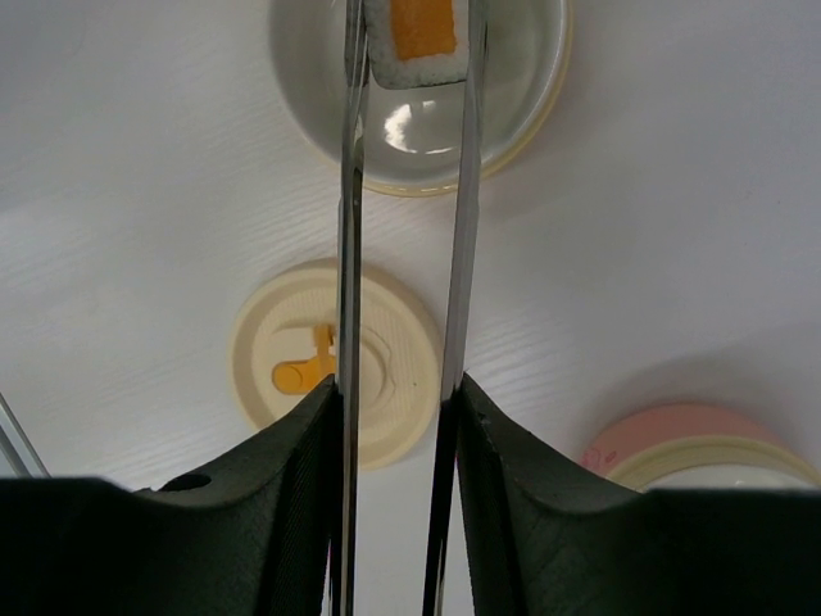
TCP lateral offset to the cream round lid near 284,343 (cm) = left 6.1
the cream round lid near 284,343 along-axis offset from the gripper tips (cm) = 7.4
